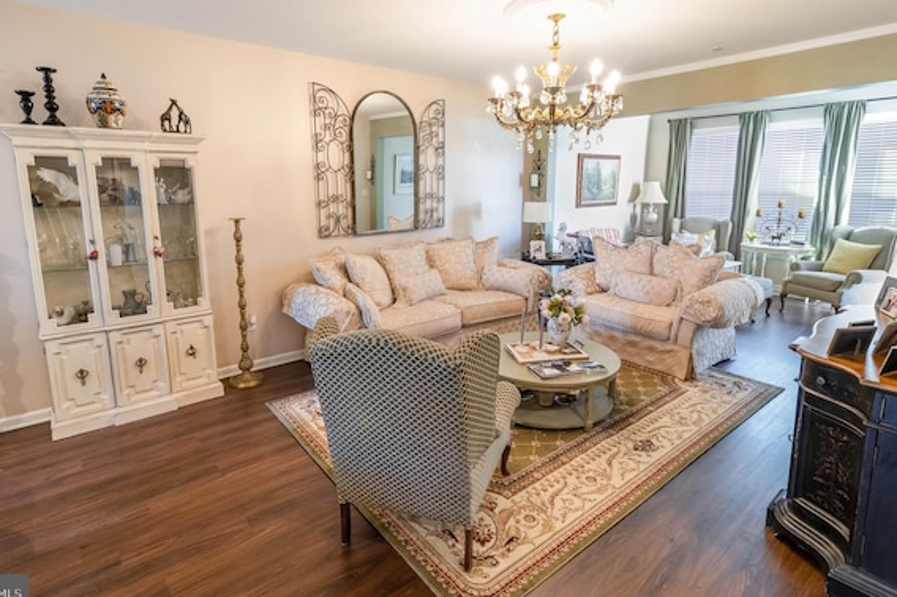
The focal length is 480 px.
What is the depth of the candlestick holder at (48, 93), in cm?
294.5
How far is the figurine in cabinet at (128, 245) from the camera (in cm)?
333.2
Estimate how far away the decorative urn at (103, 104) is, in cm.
303.3
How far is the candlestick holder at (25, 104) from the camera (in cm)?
286.6
